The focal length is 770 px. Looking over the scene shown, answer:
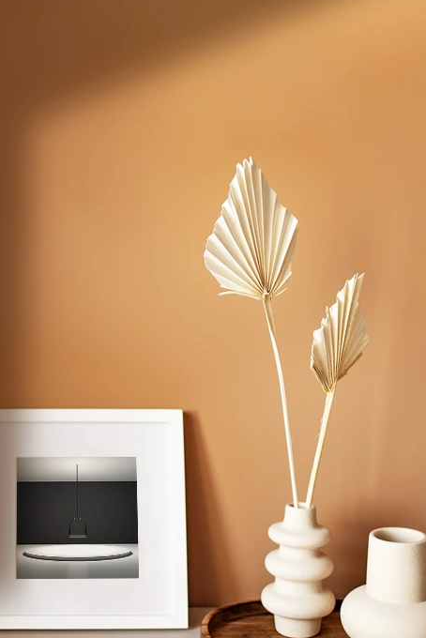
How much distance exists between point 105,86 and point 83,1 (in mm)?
132

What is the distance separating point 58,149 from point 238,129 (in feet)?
0.88

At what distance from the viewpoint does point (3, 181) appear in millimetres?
1114

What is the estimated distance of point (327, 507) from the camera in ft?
3.77

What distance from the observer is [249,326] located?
1134mm

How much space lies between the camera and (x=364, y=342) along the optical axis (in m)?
1.02

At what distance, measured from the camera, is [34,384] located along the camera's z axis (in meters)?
1.13

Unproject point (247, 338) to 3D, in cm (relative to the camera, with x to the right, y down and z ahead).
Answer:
(5, 3, 114)

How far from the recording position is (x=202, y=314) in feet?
3.72

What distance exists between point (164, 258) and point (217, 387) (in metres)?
0.21

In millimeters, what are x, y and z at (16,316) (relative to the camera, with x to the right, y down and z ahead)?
(-291, -4, 1124)

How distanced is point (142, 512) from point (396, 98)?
709 millimetres

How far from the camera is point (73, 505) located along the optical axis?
1.11 metres

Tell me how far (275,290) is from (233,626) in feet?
1.50

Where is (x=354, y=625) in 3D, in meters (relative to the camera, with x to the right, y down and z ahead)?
(0.17, 0.38, 0.98)

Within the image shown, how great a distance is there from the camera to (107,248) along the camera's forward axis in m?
1.12

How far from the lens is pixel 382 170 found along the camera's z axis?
113 centimetres

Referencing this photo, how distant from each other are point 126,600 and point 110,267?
0.47 meters
